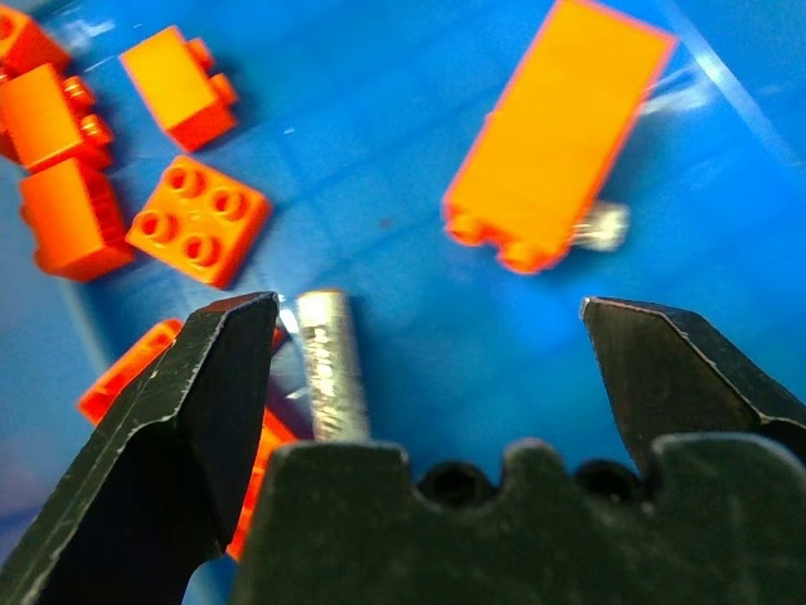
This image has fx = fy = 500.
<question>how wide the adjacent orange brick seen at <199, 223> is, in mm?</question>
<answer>31 mm</answer>
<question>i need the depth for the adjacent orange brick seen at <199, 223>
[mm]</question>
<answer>140 mm</answer>
